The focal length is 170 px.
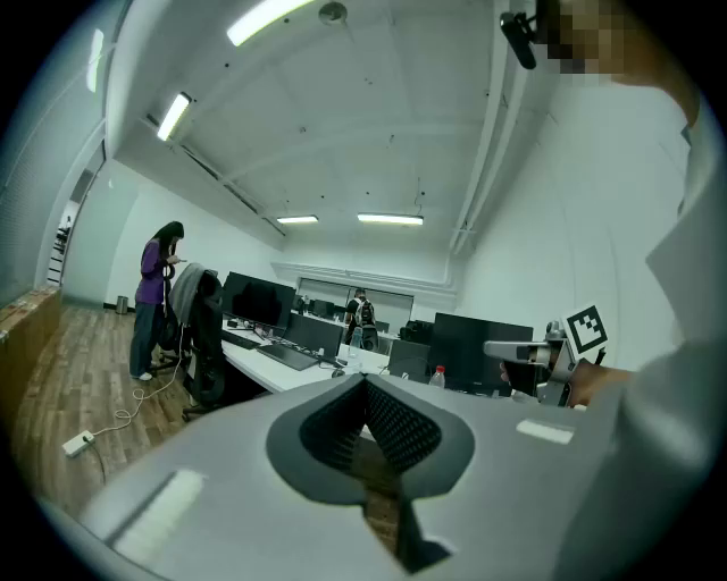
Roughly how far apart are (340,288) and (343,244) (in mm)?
1241

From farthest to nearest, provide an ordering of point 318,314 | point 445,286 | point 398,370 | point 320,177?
point 318,314, point 445,286, point 320,177, point 398,370

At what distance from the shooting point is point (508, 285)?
5.053ft

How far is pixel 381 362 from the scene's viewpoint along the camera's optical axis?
1355 millimetres

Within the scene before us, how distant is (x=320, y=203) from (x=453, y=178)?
285.3 cm

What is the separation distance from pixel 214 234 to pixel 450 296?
18.606 feet

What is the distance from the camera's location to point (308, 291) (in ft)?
16.794

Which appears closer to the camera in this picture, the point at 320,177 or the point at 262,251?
the point at 320,177

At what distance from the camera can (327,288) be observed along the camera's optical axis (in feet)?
16.164

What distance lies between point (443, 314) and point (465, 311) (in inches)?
102.98

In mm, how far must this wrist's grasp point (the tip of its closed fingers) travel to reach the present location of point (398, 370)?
1034

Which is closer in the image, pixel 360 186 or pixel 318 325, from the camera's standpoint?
pixel 318 325

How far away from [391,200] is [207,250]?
4173 mm

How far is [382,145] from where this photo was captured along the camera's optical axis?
205.8 cm

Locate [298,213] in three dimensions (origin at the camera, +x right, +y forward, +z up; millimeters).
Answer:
(-1683, 4147, 2001)

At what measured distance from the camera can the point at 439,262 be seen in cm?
363.5

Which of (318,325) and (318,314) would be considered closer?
(318,325)

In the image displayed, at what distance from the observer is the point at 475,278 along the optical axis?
269.9cm

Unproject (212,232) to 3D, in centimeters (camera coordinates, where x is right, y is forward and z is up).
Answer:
(-344.9, 311.0, 133.5)

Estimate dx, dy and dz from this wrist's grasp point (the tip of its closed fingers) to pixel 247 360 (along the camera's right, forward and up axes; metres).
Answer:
(-0.609, 0.650, -0.318)

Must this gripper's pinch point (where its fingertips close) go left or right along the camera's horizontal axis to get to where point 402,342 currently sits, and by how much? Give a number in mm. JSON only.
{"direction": "right", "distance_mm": 247}

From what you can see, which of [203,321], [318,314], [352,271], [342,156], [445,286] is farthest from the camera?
[318,314]

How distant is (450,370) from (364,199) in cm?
341.6

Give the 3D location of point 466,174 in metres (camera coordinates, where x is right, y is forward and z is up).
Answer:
(1.584, 2.072, 1.759)

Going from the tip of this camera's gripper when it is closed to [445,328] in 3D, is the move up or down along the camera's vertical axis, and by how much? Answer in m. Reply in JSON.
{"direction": "down", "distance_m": 0.162}

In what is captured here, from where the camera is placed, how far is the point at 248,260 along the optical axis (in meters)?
4.144

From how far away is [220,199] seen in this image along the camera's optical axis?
3129 millimetres
